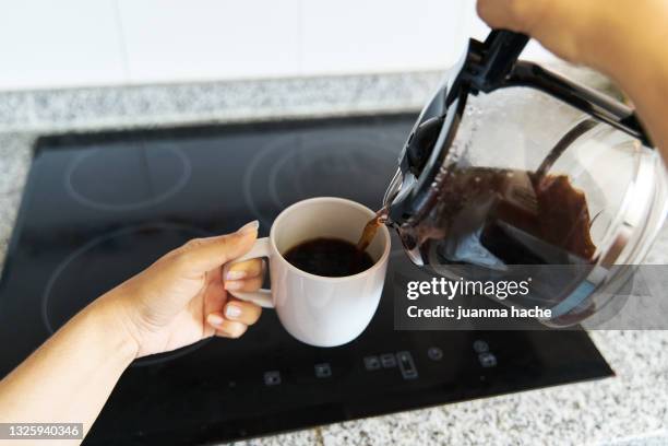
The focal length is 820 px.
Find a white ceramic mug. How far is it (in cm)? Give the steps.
Position in the image: (320, 293)
Edge pixels: (320, 198), (321, 345)
Apparent size = sqrt((321 - 320)**2 + (345 - 198)**2) = 147 px
True size ~ 10.8 cm
Depth = focal length * true size / apparent size = 820 * 10.8 / 147 = 60.2 cm
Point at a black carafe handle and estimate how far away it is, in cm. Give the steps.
Position in the image: (544, 80)
Edge pixels: (472, 49), (648, 137)
Apparent size = sqrt((648 - 472)**2 + (137 - 49)**2) = 197 px
True size ~ 11.8 cm
Depth = focal length * true size / apparent size = 820 * 11.8 / 197 = 49.1 cm
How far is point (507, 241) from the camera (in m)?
0.520
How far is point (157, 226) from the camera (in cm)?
73.5
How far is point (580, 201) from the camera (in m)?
0.534
